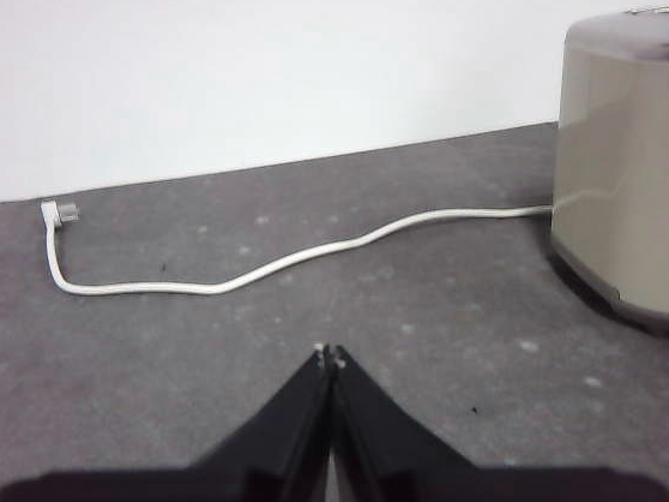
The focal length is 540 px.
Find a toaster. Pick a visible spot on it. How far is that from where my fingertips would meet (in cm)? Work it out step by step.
Where the fingertips would meet: at (329, 364), depth ≈ 13.3 cm
Toaster: at (628, 184), depth ≈ 31.5 cm
Ahead = object depth - fingertip depth = 31.5 - 13.3 = 18.2 cm
Right of the fingertips ≈ 17.2 cm
Down from the fingertips ≈ -6.7 cm
Total distance = √(ahead² + right² + down²) = √(18.2² + 17.2² + (-6.7)²) = 25.9 cm
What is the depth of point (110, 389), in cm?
37.1
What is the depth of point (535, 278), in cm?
42.7
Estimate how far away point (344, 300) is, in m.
0.433
